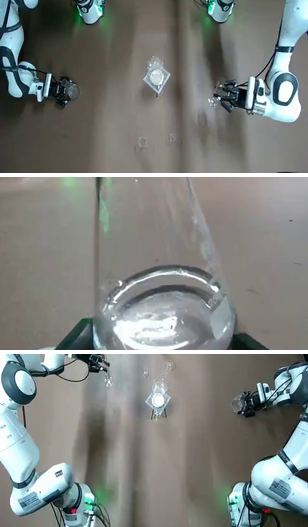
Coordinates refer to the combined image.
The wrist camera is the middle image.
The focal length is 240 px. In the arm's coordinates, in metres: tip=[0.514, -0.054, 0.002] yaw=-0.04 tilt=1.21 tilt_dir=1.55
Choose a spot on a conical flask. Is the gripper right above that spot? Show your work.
Conical flask: at (161, 291)
Spot straight below the gripper: (170, 321)
Offset right in the image ≈ -0.007 m
Offset up in the image ≈ 0.018 m
Image right, in the arm's axes = (cos(yaw), sin(yaw)) = (cos(-0.04), sin(-0.04)) = (0.999, -0.040)
Image up, in the arm's axes = (-sin(yaw), cos(yaw)) = (0.040, 0.999)
Move = offset right × image right + offset up × image up = -0.007 × (0.999, -0.040) + 0.018 × (0.040, 0.999) = (-0.006, 0.018) m
Goal = tip + move = (0.514, -0.054) + (-0.006, 0.018) = (0.508, -0.036) m
Distance to move = √((-0.006)² + 0.018²) = 0.019 m
Lined up (within 0.02 m)? 0.019 < 0.02, so yes
